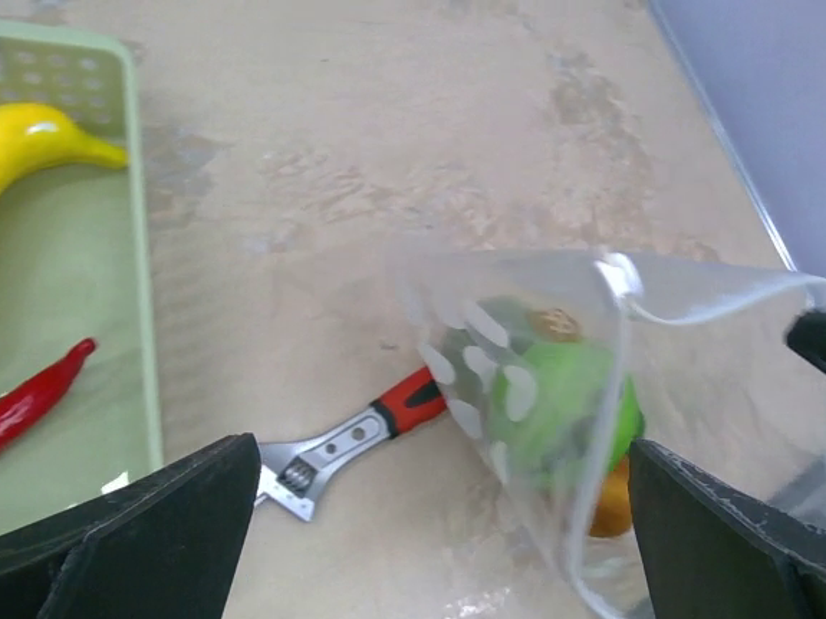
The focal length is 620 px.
Q1. Along the gripper's axis, how far is the banana at <13, 140> ahead of the jaws?
A1. 8.6 inches in the pointing direction.

Q2. How much do the fingers need to go left or right to get in line with the banana at <13, 140>?
A2. For the banana at <13, 140>: 9.3 inches left.

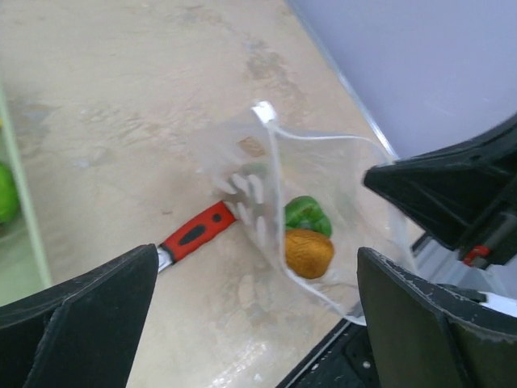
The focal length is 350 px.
Q3. Along the gripper's axis, how far is the brown fruit at <310, 252> ahead of the jaws?
A3. 4.8 inches in the pointing direction.

Q4. How much do the fingers need to go left or right to get in line with the brown fruit at <310, 252>?
A4. For the brown fruit at <310, 252>: 1.8 inches right.

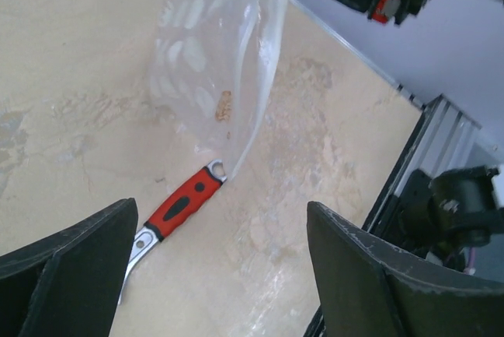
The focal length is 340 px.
Q5. Along the gripper's axis, how far is the red-handled wrench at <197, 189> ahead of the jaws?
A5. 6.5 inches in the pointing direction.

Q6. How much do the fingers need to go left or right to get in line with the red-handled wrench at <197, 189>?
A6. For the red-handled wrench at <197, 189>: 1.7 inches left.

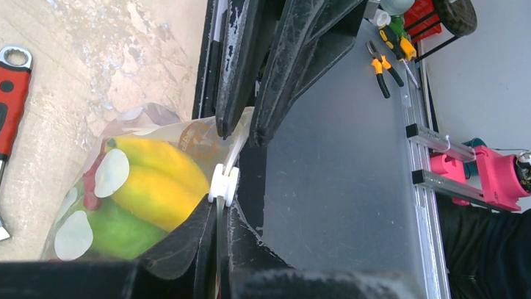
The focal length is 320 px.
Q7. Along the gripper's axis, how far is the banana at <152, 195> ahead of the jaws?
A7. 1.4 inches in the pointing direction.

Q8. How much do the fingers need to go left or right to get in line with the banana at <152, 195>?
A8. For the banana at <152, 195>: 1.9 inches left.

